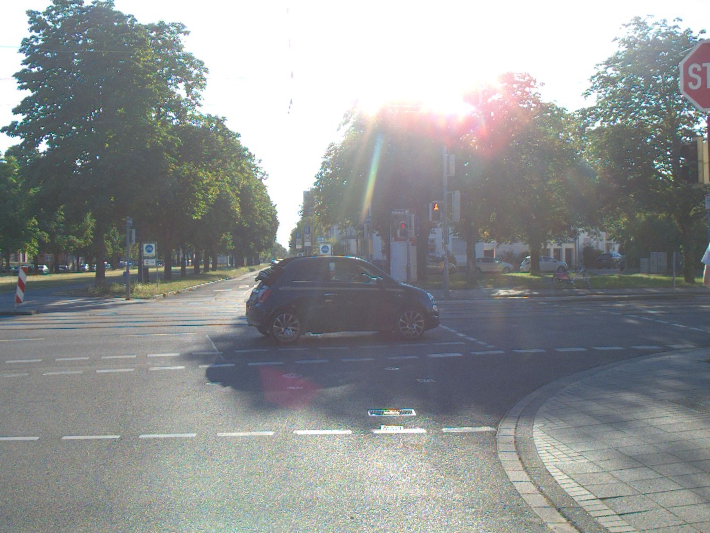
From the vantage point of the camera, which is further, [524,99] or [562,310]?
[524,99]

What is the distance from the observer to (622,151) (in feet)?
114

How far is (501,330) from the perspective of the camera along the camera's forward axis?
1584cm

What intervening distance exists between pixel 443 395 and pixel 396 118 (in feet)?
119

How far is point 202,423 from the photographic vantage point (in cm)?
774

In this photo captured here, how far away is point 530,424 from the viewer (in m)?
7.67

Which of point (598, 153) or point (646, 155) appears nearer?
point (646, 155)

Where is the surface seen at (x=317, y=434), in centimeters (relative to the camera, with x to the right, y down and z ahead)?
(-33, 142, 715)

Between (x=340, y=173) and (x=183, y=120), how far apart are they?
10.6 m

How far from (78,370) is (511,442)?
673cm

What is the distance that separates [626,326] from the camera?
16242 millimetres

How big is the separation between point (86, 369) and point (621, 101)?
31701mm

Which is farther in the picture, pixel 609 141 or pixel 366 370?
pixel 609 141

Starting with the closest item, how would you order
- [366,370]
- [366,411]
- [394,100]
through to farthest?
[366,411] < [366,370] < [394,100]

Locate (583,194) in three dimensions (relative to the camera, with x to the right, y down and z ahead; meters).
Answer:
(9.83, -2.96, 35.21)

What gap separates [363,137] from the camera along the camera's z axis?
47142mm

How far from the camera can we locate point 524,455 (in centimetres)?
649

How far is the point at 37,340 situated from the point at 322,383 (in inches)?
293

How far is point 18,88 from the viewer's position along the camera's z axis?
3841 cm

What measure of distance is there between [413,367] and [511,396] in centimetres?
233

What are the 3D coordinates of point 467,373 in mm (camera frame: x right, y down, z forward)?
(1487, 1353, 10766)

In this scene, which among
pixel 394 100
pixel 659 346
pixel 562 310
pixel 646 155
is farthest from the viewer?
pixel 394 100

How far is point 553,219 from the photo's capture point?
2167 inches
